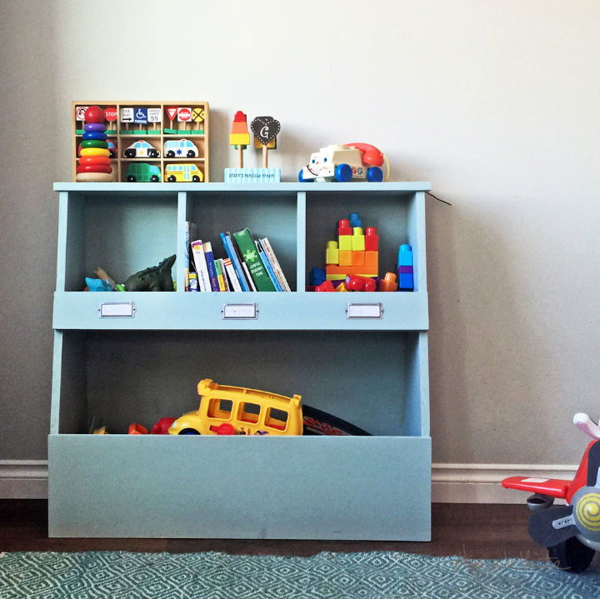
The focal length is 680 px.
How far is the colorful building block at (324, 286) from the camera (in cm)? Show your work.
Edges: (314, 288), (334, 288)
Actual size ~ 5.6 cm
Size in the image = 334 - 314 = 20 px
Depth = focal length * actual size / size in the image = 680 * 5.6 / 20 = 190.4 cm
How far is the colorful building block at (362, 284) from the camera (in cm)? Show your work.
Edges: (345, 284), (376, 284)
Actual size ~ 8.7 cm
Size in the image = 376 - 345 = 31 px
Depth = focal length * actual size / size in the image = 680 * 8.7 / 31 = 190.8 cm
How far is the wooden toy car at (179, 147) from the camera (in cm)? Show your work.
Edges: (163, 148), (198, 148)
Actual size ~ 10.4 cm
Size in the image = 198 - 163 = 35 px
Depth = focal length * actual size / size in the image = 680 * 10.4 / 35 = 202.1 cm
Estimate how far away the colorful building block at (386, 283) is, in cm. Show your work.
Edges: (388, 272), (388, 291)
Actual size ~ 5.5 cm
Size in the image = 291 - 272 = 19 px
Depth = focal length * actual size / size in the image = 680 * 5.5 / 19 = 196.8 cm
